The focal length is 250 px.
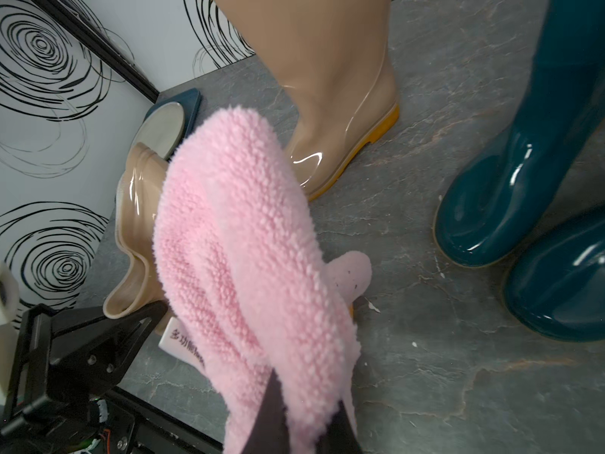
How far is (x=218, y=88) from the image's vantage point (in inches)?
25.35

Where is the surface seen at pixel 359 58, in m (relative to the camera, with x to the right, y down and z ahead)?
(0.064, -0.176, 0.283)

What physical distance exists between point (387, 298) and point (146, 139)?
71.6 cm

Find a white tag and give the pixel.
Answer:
[182,344]

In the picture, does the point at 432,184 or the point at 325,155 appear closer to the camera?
the point at 432,184

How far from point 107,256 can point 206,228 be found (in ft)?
2.258

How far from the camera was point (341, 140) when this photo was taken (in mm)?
352

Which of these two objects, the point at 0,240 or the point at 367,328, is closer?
the point at 367,328

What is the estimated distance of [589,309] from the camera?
0.644 feet

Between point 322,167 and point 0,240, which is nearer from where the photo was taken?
point 322,167

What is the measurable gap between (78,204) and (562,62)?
912 millimetres

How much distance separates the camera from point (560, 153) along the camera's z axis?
0.222 metres

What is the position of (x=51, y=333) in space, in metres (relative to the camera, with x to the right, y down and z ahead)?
(-0.200, 0.079, 0.200)

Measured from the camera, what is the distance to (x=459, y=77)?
360mm

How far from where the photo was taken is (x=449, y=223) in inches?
10.62

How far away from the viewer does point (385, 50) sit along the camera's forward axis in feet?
0.972

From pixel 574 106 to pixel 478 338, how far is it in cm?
20.1

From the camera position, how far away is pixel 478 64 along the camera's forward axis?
0.353 meters
